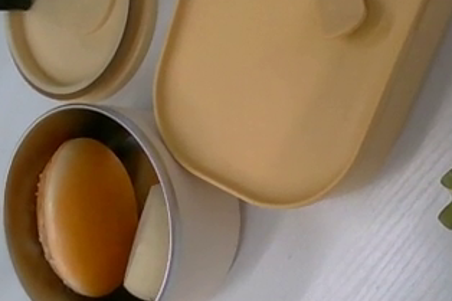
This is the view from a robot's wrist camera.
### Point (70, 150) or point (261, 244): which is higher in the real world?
point (70, 150)

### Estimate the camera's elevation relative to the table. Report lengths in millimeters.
253

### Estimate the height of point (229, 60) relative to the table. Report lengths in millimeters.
46

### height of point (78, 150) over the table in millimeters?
45

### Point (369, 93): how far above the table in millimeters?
48

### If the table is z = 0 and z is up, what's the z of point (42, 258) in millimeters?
52

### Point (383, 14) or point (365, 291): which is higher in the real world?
point (383, 14)

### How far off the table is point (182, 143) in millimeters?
48

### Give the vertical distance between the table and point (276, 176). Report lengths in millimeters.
47

